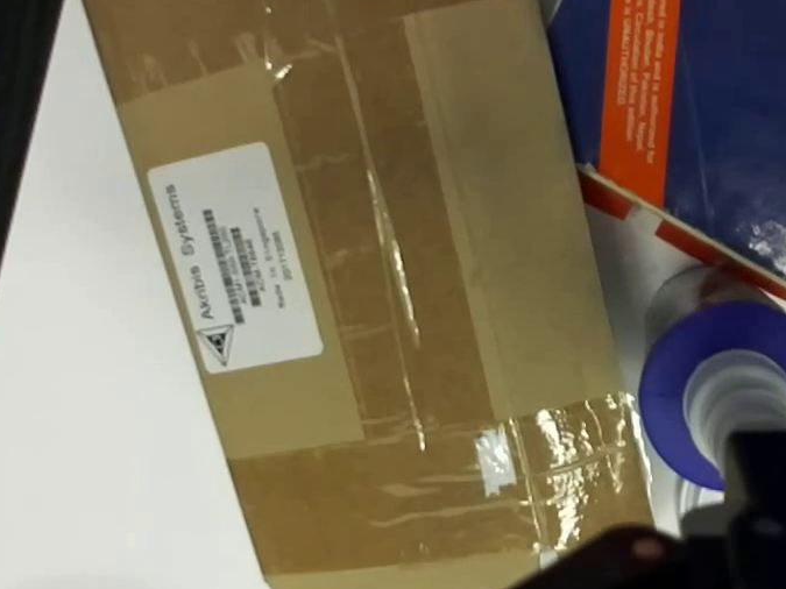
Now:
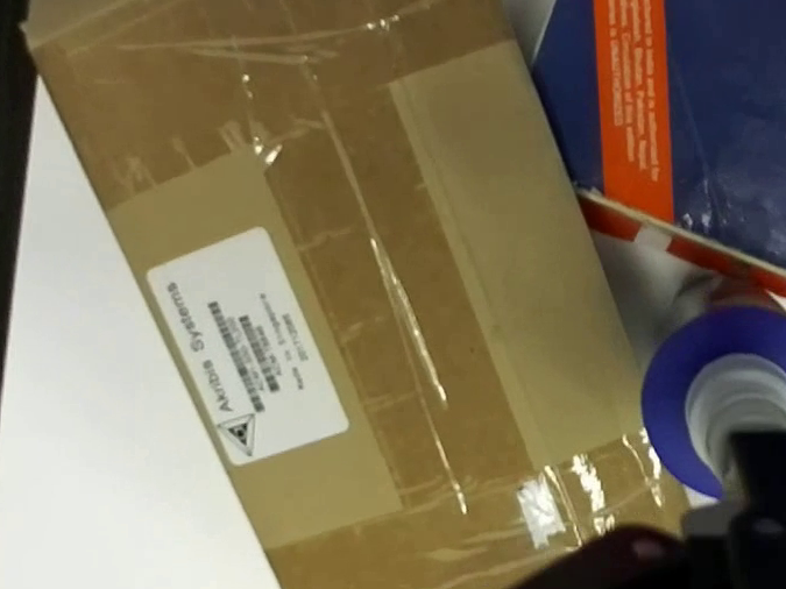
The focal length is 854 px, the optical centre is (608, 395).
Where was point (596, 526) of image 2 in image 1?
[552, 486]
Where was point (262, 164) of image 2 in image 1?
[271, 80]
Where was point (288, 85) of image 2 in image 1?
[308, 8]
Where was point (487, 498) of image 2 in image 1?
[446, 441]
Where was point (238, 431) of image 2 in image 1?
[216, 339]
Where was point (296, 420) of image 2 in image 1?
[273, 337]
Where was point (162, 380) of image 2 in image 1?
[153, 281]
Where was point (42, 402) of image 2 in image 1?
[35, 285]
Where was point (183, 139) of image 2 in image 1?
[199, 44]
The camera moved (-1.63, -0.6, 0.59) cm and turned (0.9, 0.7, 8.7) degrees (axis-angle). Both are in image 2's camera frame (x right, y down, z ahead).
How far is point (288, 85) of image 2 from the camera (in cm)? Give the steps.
In image 1: (308, 8)
Lens distortion: small
With the camera's turn undone = (308, 8) rotated by (-0.9, -0.7, -8.7) degrees = (244, 73)
Disparity in x = 244 - 288 = -44 px
Pixels from centre = 244 - 608 = -364 px
Depth = (focal length · move right - pixels from centre · move ahead) / disparity = (854 · (-1.63) - (-364) · 0.59) / (-44) = (-1392.02 - (-214.76)) / (-44) = -1177.26 / (-44) = 26.8 cm
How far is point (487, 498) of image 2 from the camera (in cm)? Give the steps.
In image 1: (446, 441)
Lens distortion: small
With the camera's turn undone = (446, 441) rotated by (-0.9, -0.7, -8.7) degrees = (445, 479)
Disparity in x = 445 - 487 = -42 px
Pixels from centre = 445 - 608 = -163 px
Depth = (focal length · move right - pixels from centre · move ahead) / disparity = (854 · (-1.63) - (-163) · 0.59) / (-42) = (-1392.02 - (-96.17)) / (-42) = -1295.85 / (-42) = 30.9 cm
